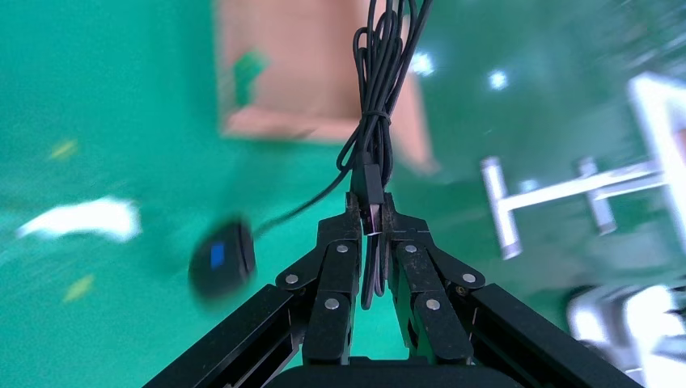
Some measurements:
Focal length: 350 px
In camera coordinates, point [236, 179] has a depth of 374 millimetres.
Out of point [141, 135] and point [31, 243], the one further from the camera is point [141, 135].
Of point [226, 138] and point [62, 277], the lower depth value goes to point [62, 277].
